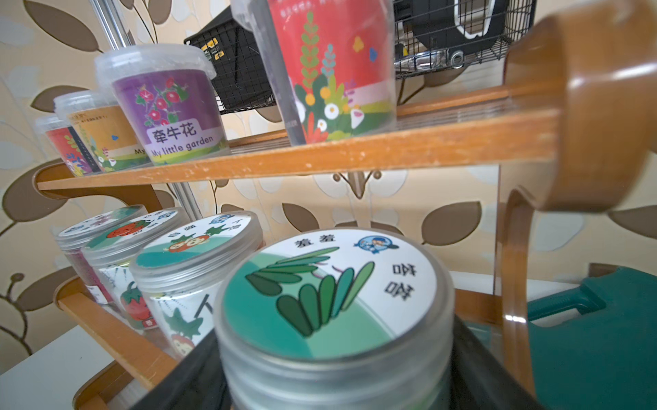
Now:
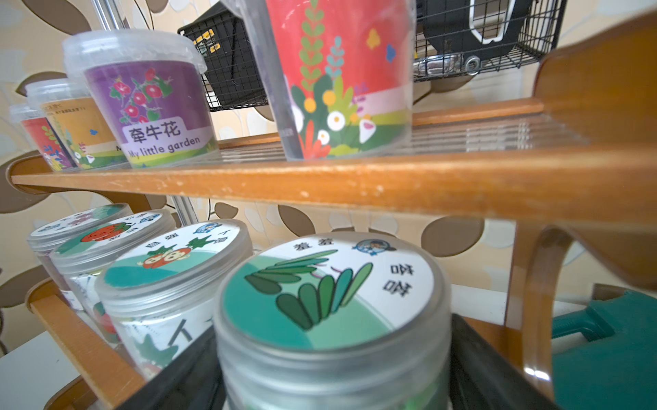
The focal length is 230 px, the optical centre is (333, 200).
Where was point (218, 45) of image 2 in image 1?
[221, 53]
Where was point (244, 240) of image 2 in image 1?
[256, 227]
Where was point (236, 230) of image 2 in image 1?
[248, 218]
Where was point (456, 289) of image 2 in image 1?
[455, 276]
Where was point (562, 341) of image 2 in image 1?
[557, 316]
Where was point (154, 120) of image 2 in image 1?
[174, 122]
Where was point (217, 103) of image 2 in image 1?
[222, 106]
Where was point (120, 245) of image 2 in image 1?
[143, 238]
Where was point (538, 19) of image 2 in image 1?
[517, 13]
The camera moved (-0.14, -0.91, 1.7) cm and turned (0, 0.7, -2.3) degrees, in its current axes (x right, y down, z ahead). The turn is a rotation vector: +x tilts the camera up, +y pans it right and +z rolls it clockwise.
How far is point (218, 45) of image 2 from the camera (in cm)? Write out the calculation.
Same point in image 1: (221, 53)
Lens distortion: small, but non-square pixels can throw off triangulation
Depth ~ 26.0 cm
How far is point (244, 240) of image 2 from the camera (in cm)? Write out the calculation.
Same point in image 1: (256, 227)
Lens distortion: small
With the camera's turn undone = (256, 227) rotated by (0, -0.7, 2.3) degrees = (252, 224)
Parallax in y = 224 - 240 = -16 px
Pixels from centre = 224 - 200 = 24 px
Depth = (focal length * move down - pixels from centre * move ahead) / parallax = (230 * (-0.91) - 24 * 1.7) / (-16) = (-209.3 - 40.8) / (-16) = -250.1 / (-16) = 15.6 cm
